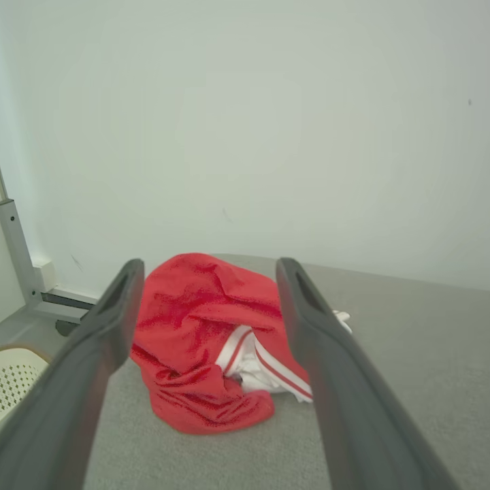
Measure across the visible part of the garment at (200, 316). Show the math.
Actual size: about 16.1 cm
Edges: (179, 255), (240, 429)
Size in the image = sqrt((240 - 179)^2 + (429 - 255)^2) = 184 px
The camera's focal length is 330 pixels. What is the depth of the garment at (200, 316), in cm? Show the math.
Depth = focal length * actual size / size in the image = 330 * 16.1 / 184 = 28.9 cm
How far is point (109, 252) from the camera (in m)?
0.881
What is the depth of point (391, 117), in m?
0.541
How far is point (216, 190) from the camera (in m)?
0.703
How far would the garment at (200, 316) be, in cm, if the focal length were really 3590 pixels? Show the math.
Depth = focal length * actual size / size in the image = 3590 * 16.1 / 184 = 314.1 cm
